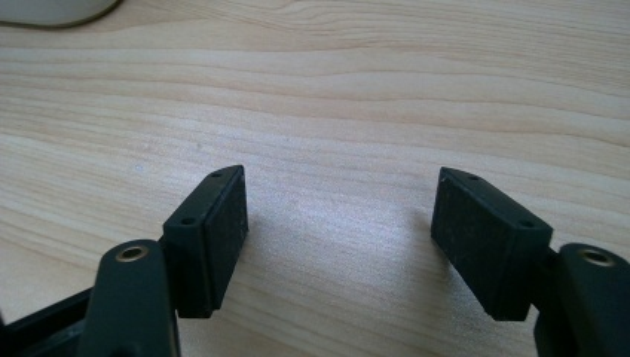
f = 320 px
### Quick one: pixel (x=601, y=73) nearer the lens than pixel (x=189, y=283)?
no

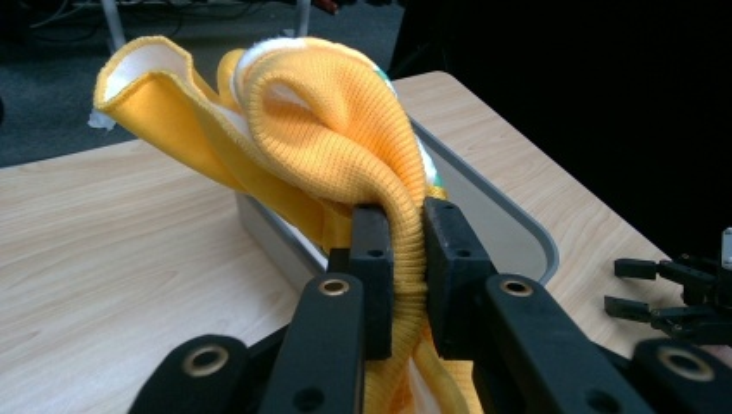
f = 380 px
### Quick one: pixel (x=370, y=21) nearer the lens than pixel (x=195, y=37)?
no

